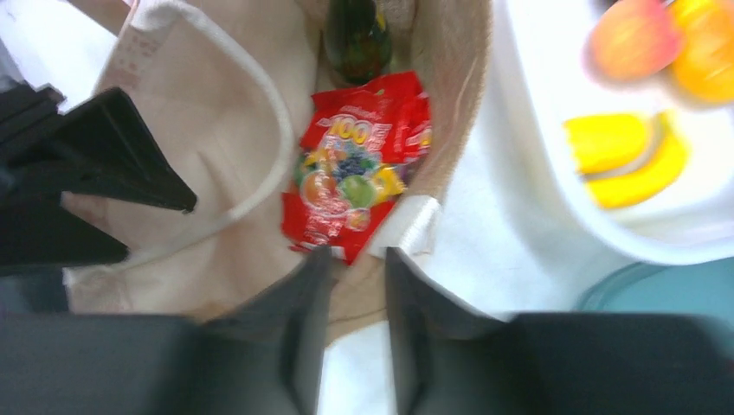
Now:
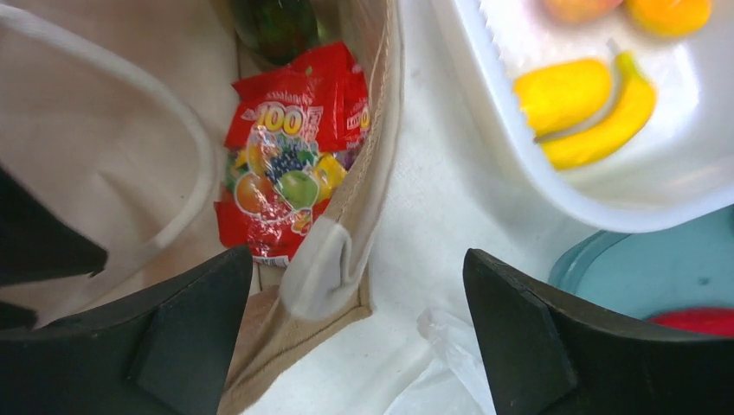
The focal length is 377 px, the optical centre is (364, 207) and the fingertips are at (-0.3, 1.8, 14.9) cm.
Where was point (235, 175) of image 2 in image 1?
[303, 172]
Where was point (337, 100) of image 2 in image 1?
[403, 120]
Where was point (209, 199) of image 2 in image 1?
[279, 187]
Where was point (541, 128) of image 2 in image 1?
[583, 166]
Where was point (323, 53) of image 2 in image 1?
[395, 78]
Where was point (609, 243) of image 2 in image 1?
[639, 276]
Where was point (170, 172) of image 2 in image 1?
[249, 162]
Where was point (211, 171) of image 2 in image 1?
[288, 161]
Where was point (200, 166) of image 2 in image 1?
[279, 155]
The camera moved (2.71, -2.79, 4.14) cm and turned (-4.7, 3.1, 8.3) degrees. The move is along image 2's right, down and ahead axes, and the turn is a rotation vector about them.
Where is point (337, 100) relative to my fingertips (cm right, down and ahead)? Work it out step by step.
Match in image 1: (403, 120)
Lens distortion: small
Corrected for the turn = (403, 120) rotated by (4.7, -3.1, -8.3) degrees = (368, 84)
Shift in x = 368 − 337 = 31 px
Pixels from centre = 368 − 364 = 4 px
Depth = (focal length × move right − pixels from centre × move ahead) / shift = (377 × 2.71 − 4 × 4.14) / 31 = (1021.67 − 16.56) / 31 = 1005.11 / 31 = 32.4 cm
Right of the camera = (x − centre x) × depth / focal length = (337 − 364) × 32.4 / 377 = -2.3 cm
Down from the camera = (y − centre y) × depth / focal length = (100 − 207) × 32.4 / 377 = -9.2 cm
Offset = (right, down, depth) − fingertips = (-2.3, -9.2, 32.4) − (-0.3, 1.8, 14.9) = (-2.0, -11.0, 17.5) cm
If I closed now, would that point be between the fingertips? no
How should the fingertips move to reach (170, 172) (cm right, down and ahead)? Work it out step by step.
Match in image 1: (249, 162)
Lens distortion: small
Corrected for the turn = (249, 162) rotated by (4.7, -3.1, -8.3) degrees = (217, 148)
Shift in x = 217 − 170 = 47 px
Pixels from centre = 217 − 364 = -147 px
Depth = (focal length × move right − pixels from centre × move ahead) / shift = (377 × 2.71 − (-147) × 4.14) / 47 = (1021.67 − (-608.58)) / 47 = 1630.25 / 47 = 34.7 cm
Right of the camera = (x − centre x) × depth / focal length = (170 − 364) × 34.7 / 377 = -17.9 cm
Down from the camera = (y − centre y) × depth / focal length = (172 − 207) × 34.7 / 377 = -3.2 cm
Offset = (right, down, depth) − fingertips = (-17.9, -3.2, 34.7) − (-0.3, 1.8, 14.9) = (-17.6, -5.0, 19.8) cm
If I closed now, would that point be between the fingertips? no
